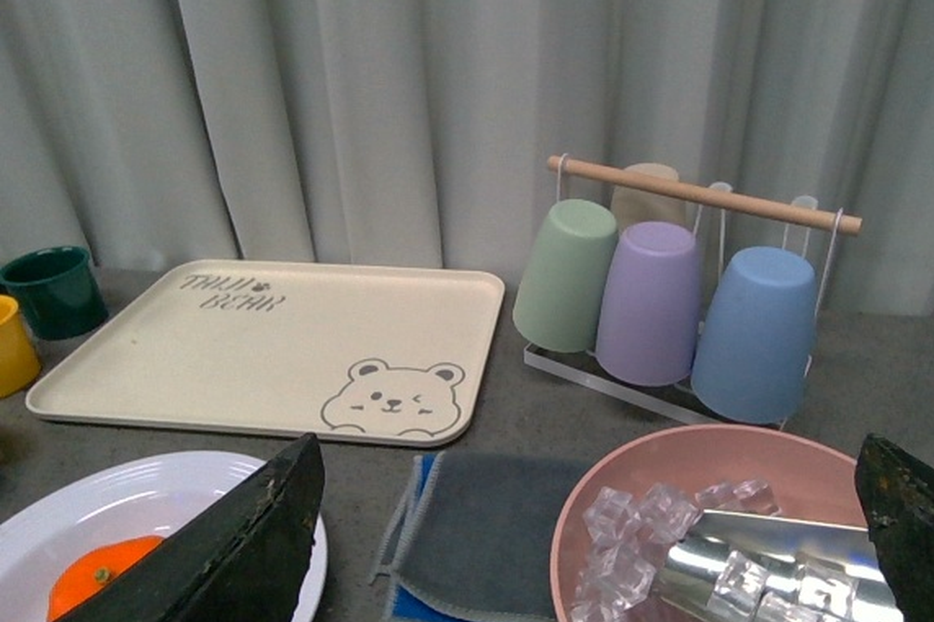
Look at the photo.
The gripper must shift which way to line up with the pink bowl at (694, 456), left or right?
Right
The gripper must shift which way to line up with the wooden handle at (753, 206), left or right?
Right
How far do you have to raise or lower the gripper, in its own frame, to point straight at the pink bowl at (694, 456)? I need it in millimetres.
Down by 198 millimetres
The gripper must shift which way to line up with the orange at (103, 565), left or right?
Left
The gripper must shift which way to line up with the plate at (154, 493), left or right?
Left
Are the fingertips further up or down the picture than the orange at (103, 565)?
Up
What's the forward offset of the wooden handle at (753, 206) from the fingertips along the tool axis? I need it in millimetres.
386 millimetres
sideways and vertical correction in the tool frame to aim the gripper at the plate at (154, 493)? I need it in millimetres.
Left by 256 millimetres, down by 256 millimetres
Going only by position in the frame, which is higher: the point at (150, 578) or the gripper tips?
The gripper tips
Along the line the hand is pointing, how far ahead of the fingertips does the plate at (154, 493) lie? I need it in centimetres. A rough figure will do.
23 centimetres
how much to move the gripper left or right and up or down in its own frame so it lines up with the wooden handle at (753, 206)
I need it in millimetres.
Right by 164 millimetres, down by 111 millimetres
